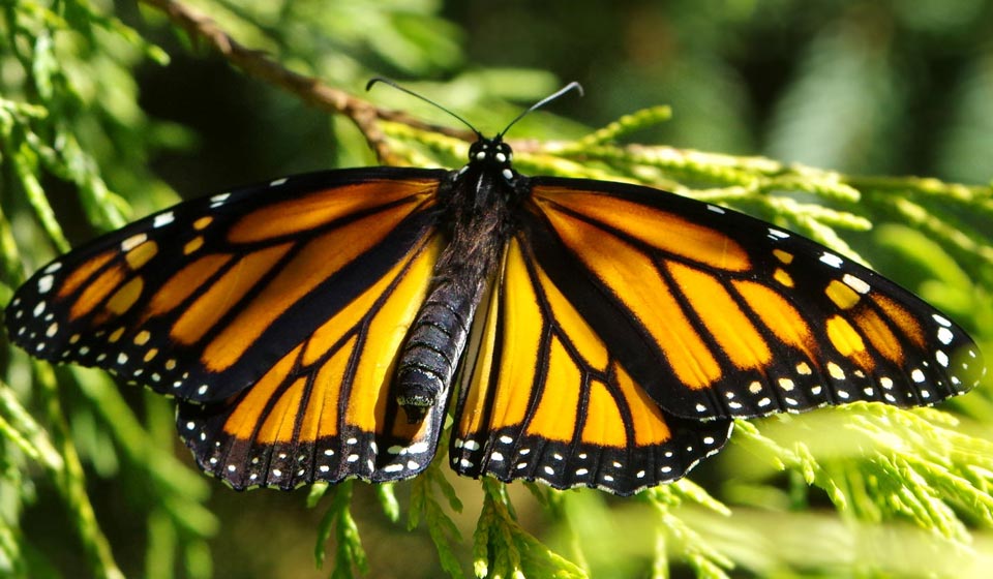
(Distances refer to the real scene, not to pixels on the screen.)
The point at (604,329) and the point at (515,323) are 1 cm apart.
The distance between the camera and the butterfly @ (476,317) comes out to 15 cm.
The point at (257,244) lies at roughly 15 cm from the camera.
